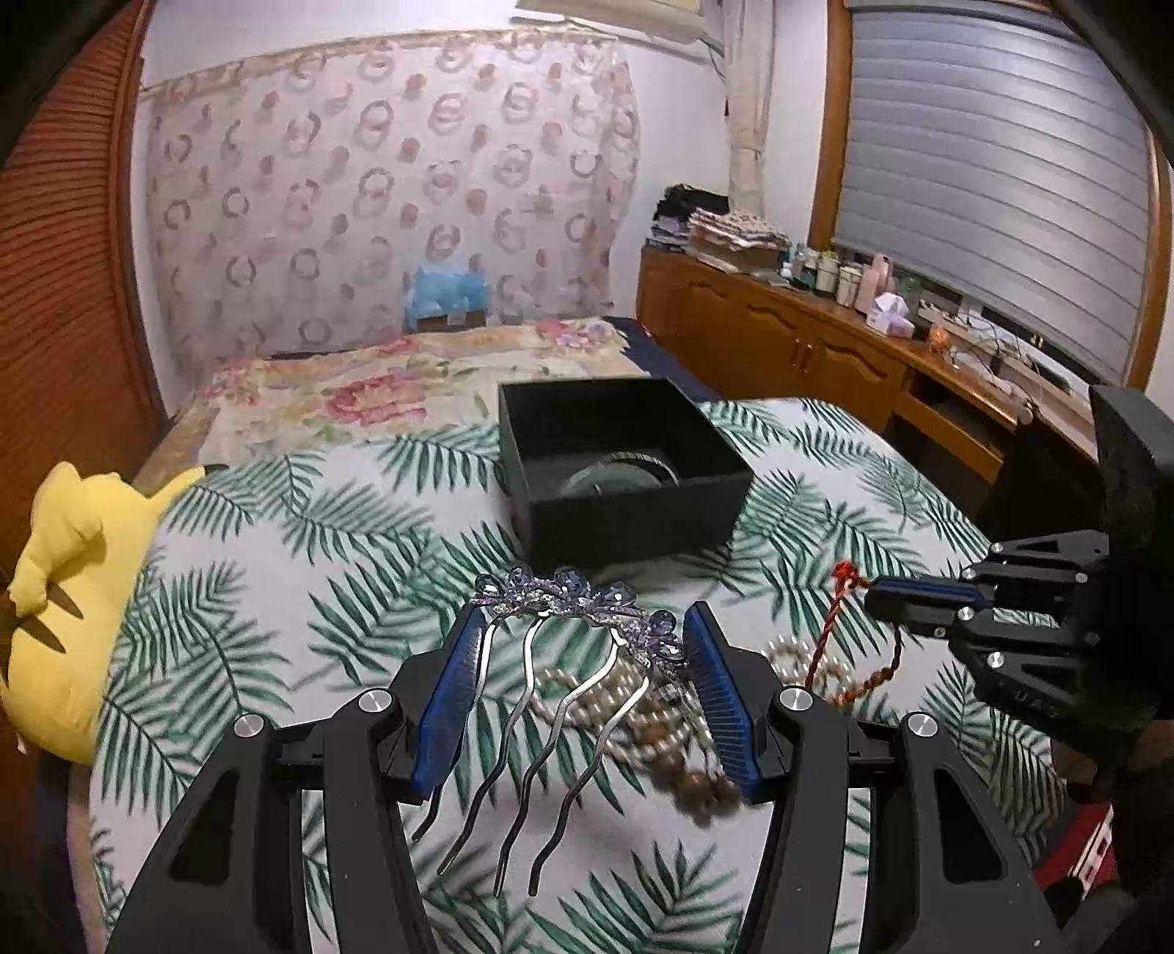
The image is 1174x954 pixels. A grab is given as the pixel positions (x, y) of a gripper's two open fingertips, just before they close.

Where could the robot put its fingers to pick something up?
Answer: [[478, 787], [557, 658]]

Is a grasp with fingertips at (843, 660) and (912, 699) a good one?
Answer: Yes

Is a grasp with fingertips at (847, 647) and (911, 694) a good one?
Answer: Yes

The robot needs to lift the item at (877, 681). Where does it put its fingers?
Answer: [[858, 660], [900, 683]]

